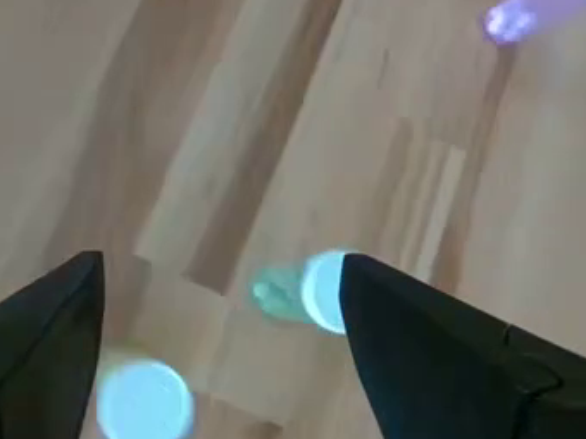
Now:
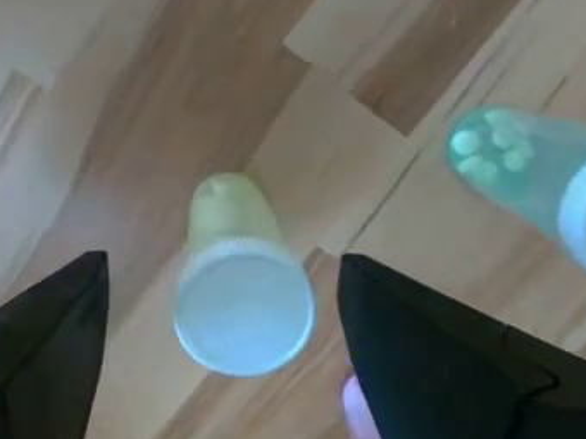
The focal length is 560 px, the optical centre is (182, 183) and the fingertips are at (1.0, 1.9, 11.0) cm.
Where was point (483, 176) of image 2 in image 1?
[279, 306]
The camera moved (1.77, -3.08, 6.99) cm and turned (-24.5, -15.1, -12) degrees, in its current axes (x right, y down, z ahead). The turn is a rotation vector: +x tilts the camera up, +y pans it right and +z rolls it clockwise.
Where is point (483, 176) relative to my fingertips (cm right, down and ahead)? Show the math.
Match in image 1: (279, 306)
Lens distortion: small
Without the rotation = (279, 306) rotated by (24.5, 15.1, 12) degrees = (437, 99)
Parallax in y = 99 - 176 = -77 px
Pixels from centre = 99 - 183 = -84 px
Depth = (focal length * move down - pixels from centre * move ahead) / parallax = (560 * (-3.08) - (-84) * 6.99) / (-77) = (-1724.8 - (-587.16)) / (-77) = -1137.64 / (-77) = 14.8 cm
Right of the camera = (x - centre x) * depth / focal length = (483 - 182) * 14.8 / 560 = 8.0 cm
Down from the camera = (y - centre y) * depth / focal length = (176 - 183) * 14.8 / 560 = -0.2 cm
Offset = (right, down, depth) - fingertips = (8.0, -0.2, 14.8) - (1.0, 1.9, 11.0) = (7.0, -2.1, 3.8) cm
Is that point where the fingertips would close? no
